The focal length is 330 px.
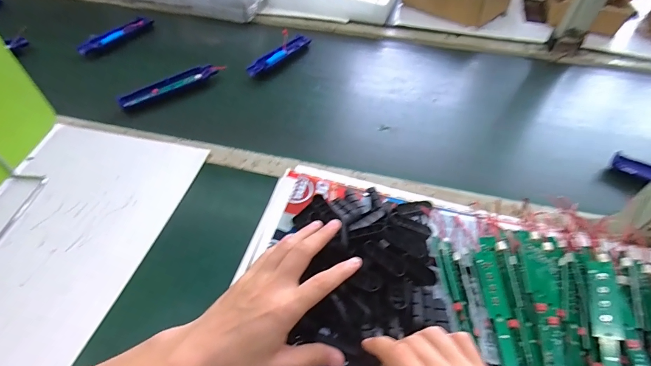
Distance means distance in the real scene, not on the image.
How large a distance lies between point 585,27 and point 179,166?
2.548 feet

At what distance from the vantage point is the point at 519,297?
1.062 ft

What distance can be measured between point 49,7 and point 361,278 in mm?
1128

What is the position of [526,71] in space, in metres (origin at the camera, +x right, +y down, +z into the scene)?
(0.432, -0.239, 0.721)

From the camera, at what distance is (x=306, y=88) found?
64.4cm

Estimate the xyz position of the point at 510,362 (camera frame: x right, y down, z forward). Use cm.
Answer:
(16.6, 16.2, 30.1)

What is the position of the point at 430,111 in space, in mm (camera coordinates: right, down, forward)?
(183, -124, 582)

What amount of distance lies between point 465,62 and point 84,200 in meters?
0.753

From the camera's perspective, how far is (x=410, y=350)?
0.254m

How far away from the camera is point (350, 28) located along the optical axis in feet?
2.545

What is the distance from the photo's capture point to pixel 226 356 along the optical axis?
263mm

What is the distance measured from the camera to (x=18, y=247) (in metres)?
0.389

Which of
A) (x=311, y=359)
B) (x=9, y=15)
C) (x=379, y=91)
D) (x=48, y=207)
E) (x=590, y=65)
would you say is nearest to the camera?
(x=311, y=359)

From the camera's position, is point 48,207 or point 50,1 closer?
point 48,207

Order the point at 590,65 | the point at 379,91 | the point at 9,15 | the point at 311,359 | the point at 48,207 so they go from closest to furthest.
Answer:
1. the point at 311,359
2. the point at 48,207
3. the point at 379,91
4. the point at 590,65
5. the point at 9,15

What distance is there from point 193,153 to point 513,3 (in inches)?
34.77

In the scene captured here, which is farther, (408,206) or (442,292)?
(408,206)

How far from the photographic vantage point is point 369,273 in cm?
33.0

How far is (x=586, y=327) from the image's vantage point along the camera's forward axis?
30.8 centimetres

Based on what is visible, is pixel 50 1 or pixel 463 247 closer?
pixel 463 247

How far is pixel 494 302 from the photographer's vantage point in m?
0.333

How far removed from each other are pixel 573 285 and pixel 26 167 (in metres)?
0.689

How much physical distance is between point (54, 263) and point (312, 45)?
59.2 centimetres
